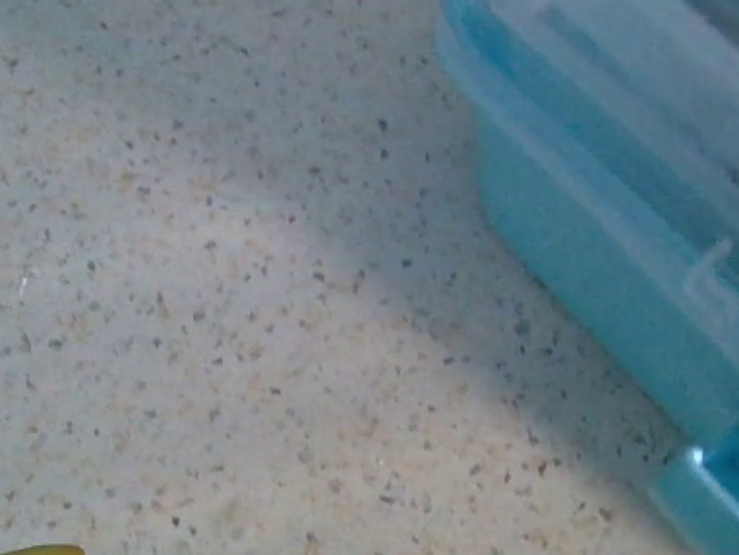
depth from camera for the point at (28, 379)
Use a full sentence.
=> The z-distance from the camera to the point at (28, 379) is 220 millimetres.
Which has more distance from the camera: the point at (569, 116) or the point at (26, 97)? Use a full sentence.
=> In terms of distance to the camera, between the point at (26, 97) and the point at (569, 116) the larger belongs to the point at (26, 97).
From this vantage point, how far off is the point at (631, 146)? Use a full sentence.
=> Measured from the camera, the point at (631, 146) is 131 millimetres away.
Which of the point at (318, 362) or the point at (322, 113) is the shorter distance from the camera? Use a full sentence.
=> When the point at (318, 362) and the point at (322, 113) are compared by distance to the camera, the closer is the point at (318, 362).
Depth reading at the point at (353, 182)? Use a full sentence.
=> The z-distance from the camera to the point at (353, 182) is 236 millimetres.
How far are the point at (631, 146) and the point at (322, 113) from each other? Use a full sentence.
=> A straight line from the point at (631, 146) to the point at (322, 113) would be 138 millimetres long.
